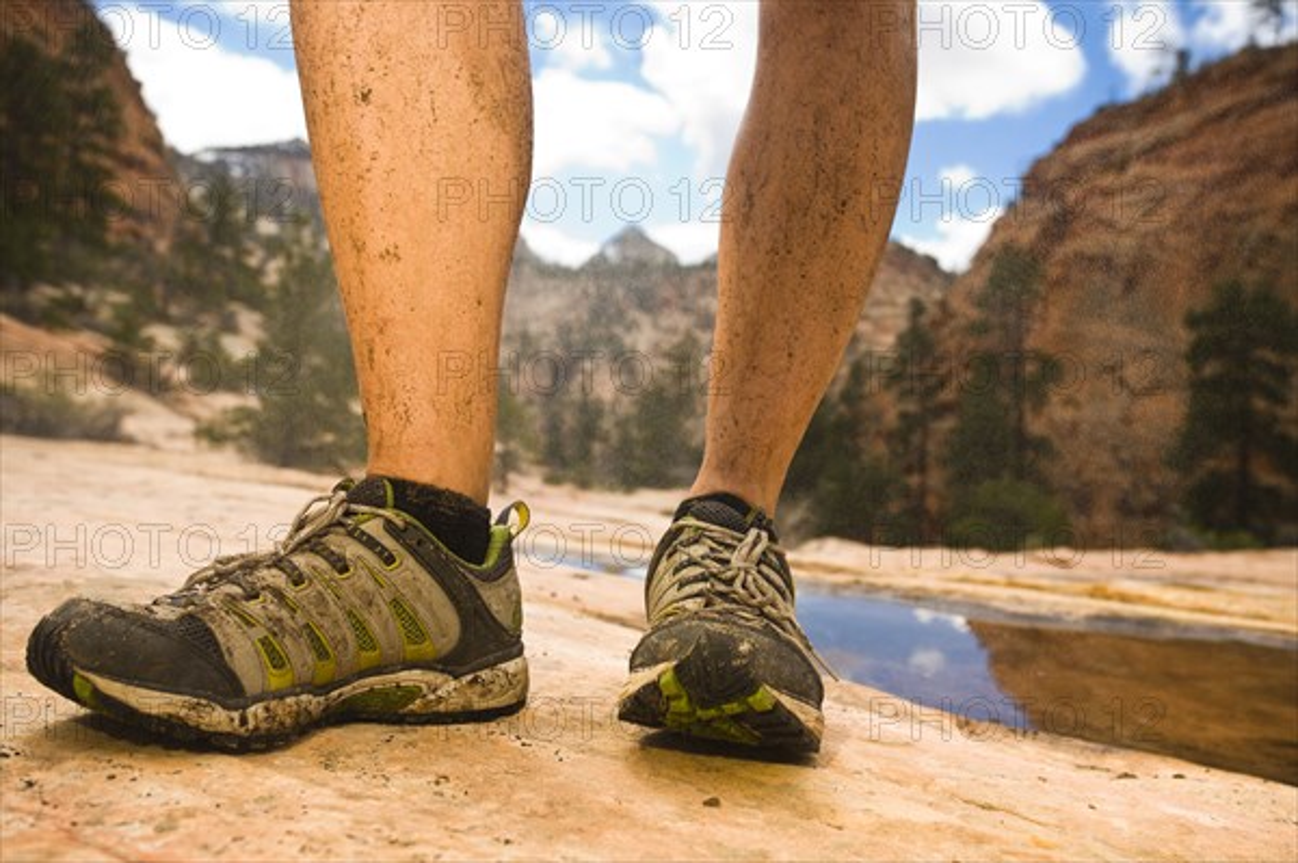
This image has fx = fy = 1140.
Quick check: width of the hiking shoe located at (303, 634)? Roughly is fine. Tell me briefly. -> Somewhere near 0.11 meters.
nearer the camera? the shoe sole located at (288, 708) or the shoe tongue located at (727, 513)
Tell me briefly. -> the shoe sole
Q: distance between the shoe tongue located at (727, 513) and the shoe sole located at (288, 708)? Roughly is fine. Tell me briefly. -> Roughly 0.31 meters.
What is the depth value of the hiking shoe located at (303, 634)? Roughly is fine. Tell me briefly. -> Estimated at 0.58 meters.
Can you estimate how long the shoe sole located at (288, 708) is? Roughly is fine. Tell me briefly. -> Around 0.24 meters, longest side.
